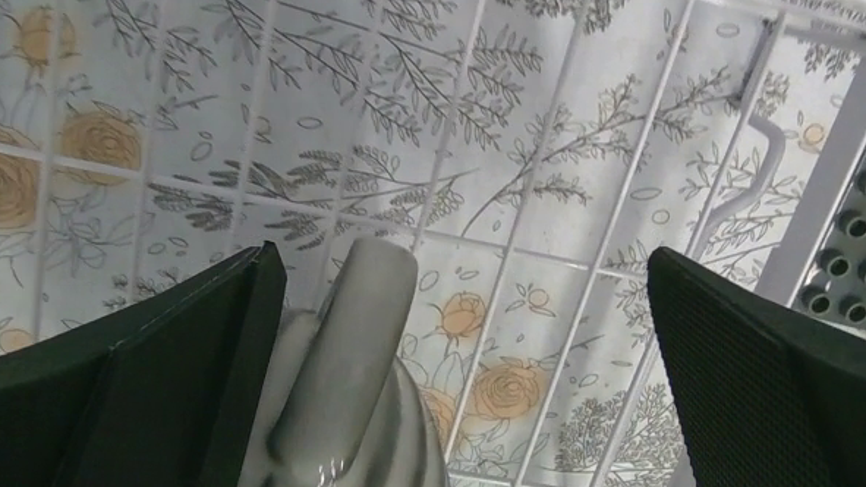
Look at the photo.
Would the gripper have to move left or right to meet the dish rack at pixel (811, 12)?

right

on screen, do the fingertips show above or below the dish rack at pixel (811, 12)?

below

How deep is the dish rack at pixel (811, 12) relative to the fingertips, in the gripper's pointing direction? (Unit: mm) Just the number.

98

